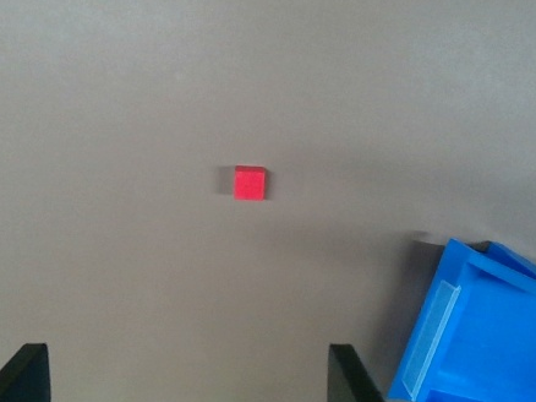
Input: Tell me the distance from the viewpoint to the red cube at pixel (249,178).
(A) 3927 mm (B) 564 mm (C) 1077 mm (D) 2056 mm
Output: B
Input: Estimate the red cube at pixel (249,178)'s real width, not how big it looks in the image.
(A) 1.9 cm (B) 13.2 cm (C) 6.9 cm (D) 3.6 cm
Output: D
